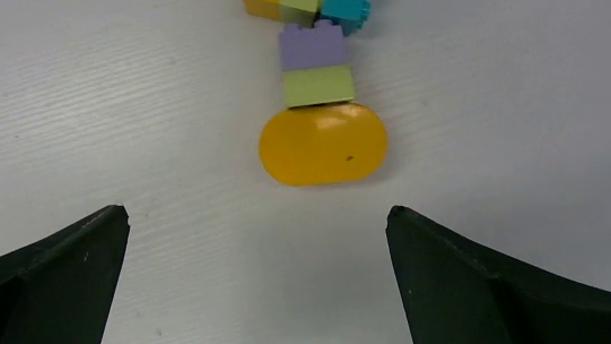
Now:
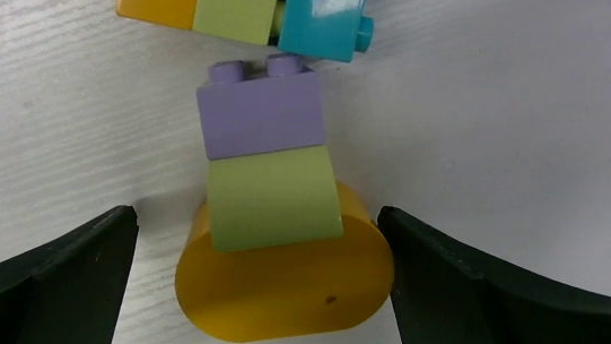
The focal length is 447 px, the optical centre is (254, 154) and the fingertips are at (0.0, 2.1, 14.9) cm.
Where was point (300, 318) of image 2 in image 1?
[331, 170]
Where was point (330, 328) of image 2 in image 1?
[348, 179]
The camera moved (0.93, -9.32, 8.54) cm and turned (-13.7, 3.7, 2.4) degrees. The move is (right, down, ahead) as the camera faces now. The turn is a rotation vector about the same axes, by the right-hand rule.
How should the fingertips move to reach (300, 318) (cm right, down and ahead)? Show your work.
Same point in image 1: (331, 170)
Lens distortion: small
Without the rotation = (331, 170) rotated by (13.7, -3.7, -2.4) degrees = (301, 59)
Disparity in y = 59 - 318 = -259 px
Pixels from centre = 59 - 154 = -95 px
Depth = (focal length * move down - pixels from centre * move ahead) / disparity = (447 * (-9.32) - (-95) * 8.54) / (-259) = (-4166.04 - (-811.3)) / (-259) = -3354.74 / (-259) = 13.0 cm
Right of the camera = (x - centre x) * depth / focal length = (300 - 254) * 13.0 / 447 = 1.3 cm
Down from the camera = (y - centre y) * depth / focal length = (318 - 154) * 13.0 / 447 = 4.8 cm
Offset = (right, down, depth) - fingertips = (1.3, 4.8, 13.0) - (0.0, 2.1, 14.9) = (1.3, 2.7, -1.9) cm
Between the fingers? maybe
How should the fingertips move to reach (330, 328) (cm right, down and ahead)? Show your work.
Same point in image 1: (348, 179)
Lens distortion: small
Without the rotation = (348, 179) rotated by (13.7, -3.7, -2.4) degrees = (318, 68)
Disparity in y = 68 - 328 = -260 px
Pixels from centre = 68 - 154 = -86 px
Depth = (focal length * move down - pixels from centre * move ahead) / disparity = (447 * (-9.32) - (-86) * 8.54) / (-260) = (-4166.04 - (-734.44)) / (-260) = -3431.6 / (-260) = 13.2 cm
Right of the camera = (x - centre x) * depth / focal length = (330 - 254) * 13.2 / 447 = 2.2 cm
Down from the camera = (y - centre y) * depth / focal length = (328 - 154) * 13.2 / 447 = 5.1 cm
Offset = (right, down, depth) - fingertips = (2.2, 5.1, 13.2) - (0.0, 2.1, 14.9) = (2.2, 3.0, -1.7) cm
Between the fingers? maybe
